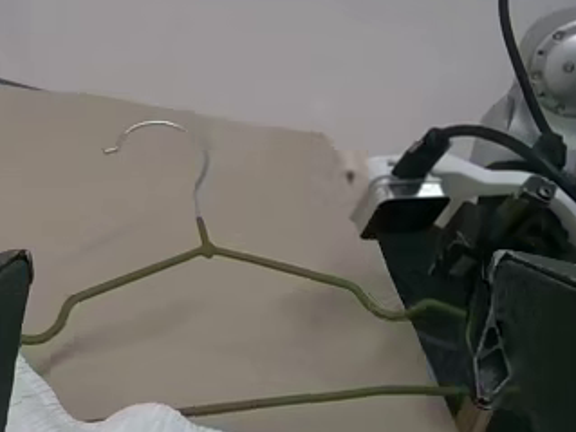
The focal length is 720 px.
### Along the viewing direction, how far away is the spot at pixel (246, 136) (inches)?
27.0 inches

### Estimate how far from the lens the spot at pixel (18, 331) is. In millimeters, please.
95 millimeters

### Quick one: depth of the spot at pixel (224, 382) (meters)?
0.345 meters

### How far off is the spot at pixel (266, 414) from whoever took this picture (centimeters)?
32.9 centimeters

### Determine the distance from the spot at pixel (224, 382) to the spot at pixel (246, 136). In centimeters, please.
37.6 centimeters

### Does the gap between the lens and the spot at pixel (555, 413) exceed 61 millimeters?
yes

